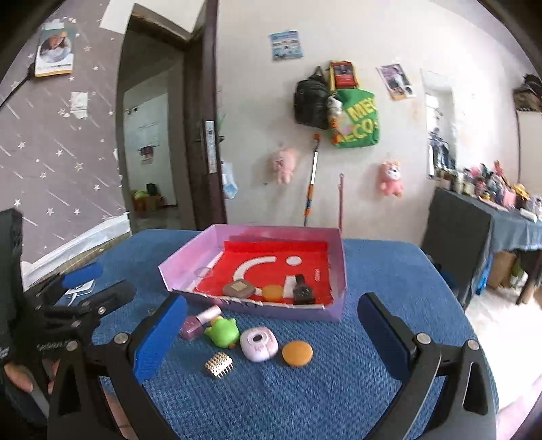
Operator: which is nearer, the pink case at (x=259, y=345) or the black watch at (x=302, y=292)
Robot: The pink case.
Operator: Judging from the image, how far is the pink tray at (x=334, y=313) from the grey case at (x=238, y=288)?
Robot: Approximately 16.6cm.
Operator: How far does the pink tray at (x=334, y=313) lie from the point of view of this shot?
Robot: Approximately 27.5cm.
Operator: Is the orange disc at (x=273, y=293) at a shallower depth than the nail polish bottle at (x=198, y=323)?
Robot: Nope.
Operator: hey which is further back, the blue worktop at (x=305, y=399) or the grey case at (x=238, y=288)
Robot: The grey case.
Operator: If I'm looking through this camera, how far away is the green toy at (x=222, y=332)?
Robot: Approximately 24.8cm.
